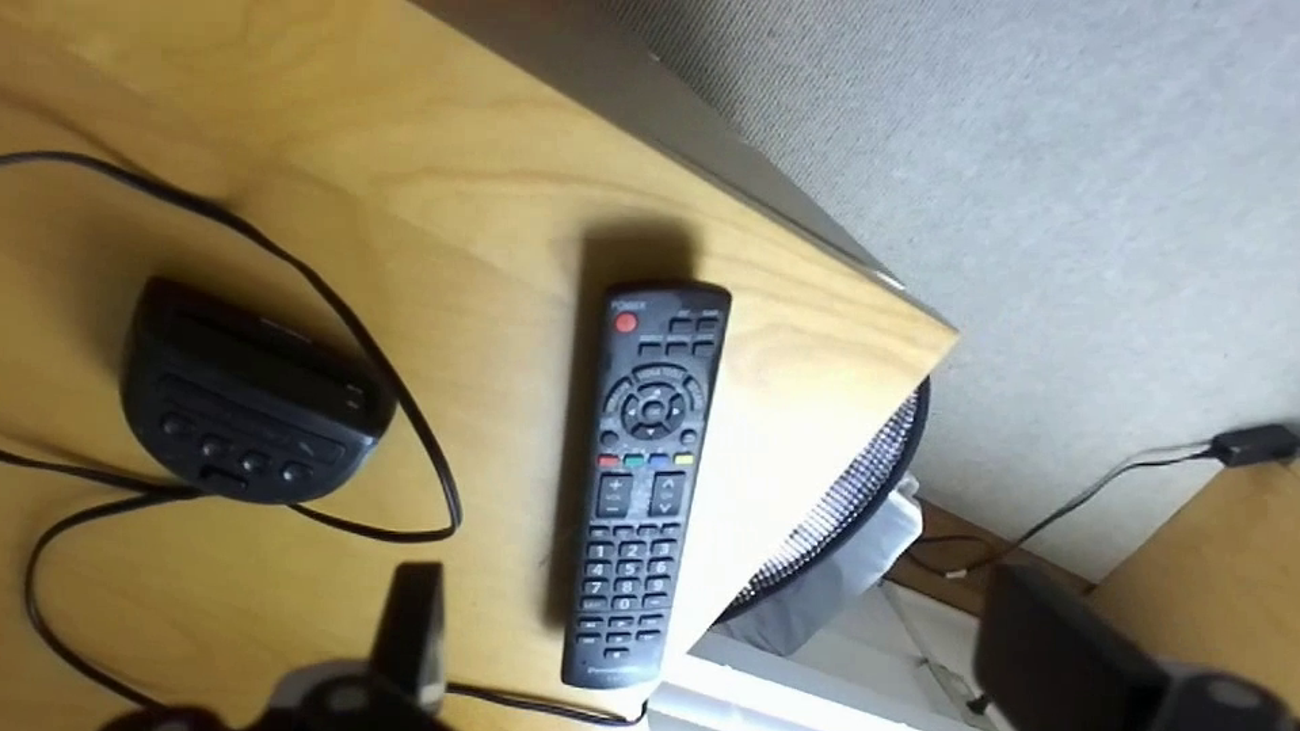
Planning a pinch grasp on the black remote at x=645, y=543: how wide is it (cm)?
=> Approx. 4.6cm.
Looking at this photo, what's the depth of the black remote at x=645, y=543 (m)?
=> Approx. 0.432m.
